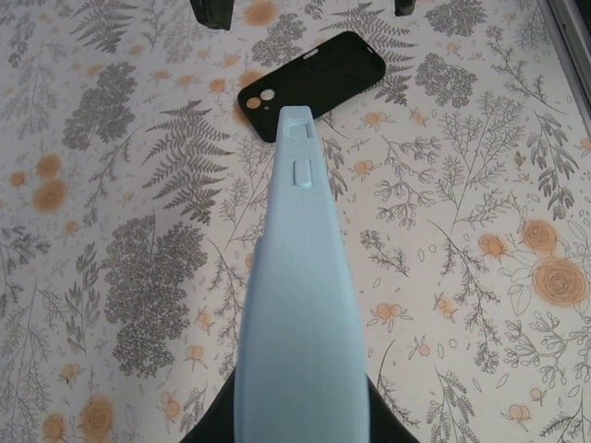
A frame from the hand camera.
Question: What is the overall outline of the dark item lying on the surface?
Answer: A rounded rectangle

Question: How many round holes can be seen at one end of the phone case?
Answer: There are two round holes.

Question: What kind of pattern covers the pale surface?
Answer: A print of plants and flowers

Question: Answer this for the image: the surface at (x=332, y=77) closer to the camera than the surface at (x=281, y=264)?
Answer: Nope

